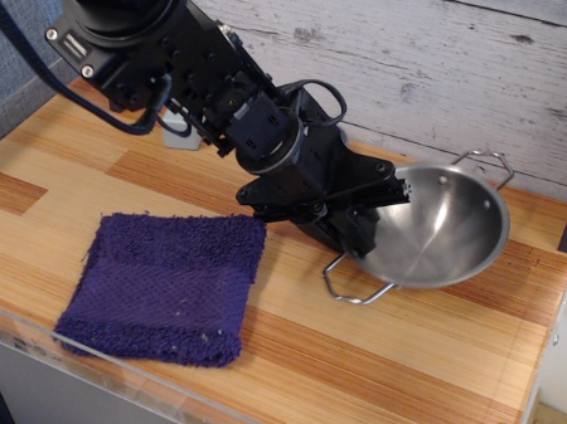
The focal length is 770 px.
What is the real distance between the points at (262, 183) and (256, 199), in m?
0.01
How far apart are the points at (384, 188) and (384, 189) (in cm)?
0.1
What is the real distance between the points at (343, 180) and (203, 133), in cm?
9.0
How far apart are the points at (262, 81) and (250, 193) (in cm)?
8.9
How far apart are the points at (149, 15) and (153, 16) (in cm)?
0.2
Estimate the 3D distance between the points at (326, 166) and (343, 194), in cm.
1.8
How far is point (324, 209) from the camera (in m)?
0.45
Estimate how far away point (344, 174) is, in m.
0.42
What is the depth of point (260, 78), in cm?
38.4
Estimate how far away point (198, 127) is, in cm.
36.2
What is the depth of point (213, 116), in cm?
37.7
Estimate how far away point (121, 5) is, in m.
0.27
